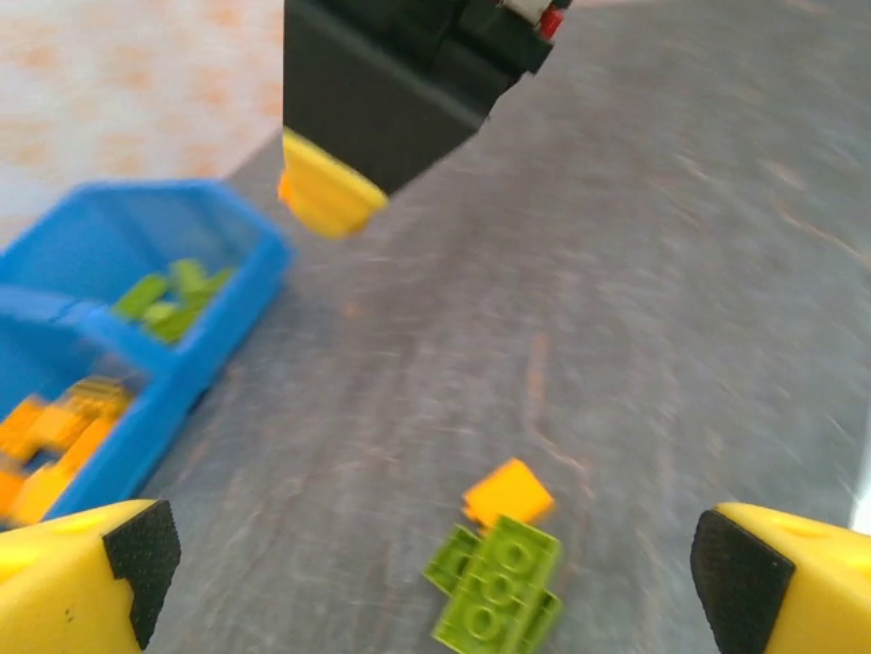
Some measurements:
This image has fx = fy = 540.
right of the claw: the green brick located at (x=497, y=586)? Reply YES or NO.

YES

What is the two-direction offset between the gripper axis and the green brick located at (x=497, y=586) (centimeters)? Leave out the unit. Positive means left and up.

-2.9, -14.2

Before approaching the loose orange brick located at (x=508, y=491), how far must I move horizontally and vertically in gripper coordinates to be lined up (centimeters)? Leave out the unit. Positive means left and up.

-4.1, -14.0

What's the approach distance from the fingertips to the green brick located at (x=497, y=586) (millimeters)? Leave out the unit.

101

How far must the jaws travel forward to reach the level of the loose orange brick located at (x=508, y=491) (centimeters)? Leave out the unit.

16.1

